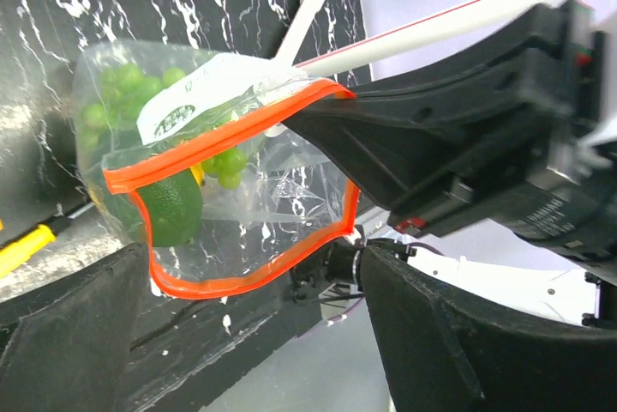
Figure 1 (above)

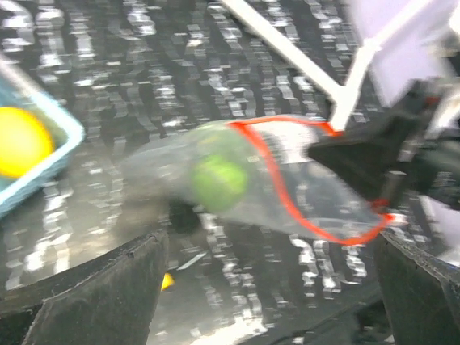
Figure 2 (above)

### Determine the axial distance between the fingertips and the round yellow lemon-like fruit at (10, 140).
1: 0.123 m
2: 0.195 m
2

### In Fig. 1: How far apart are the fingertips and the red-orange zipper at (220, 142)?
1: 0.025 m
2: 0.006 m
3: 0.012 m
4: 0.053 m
4

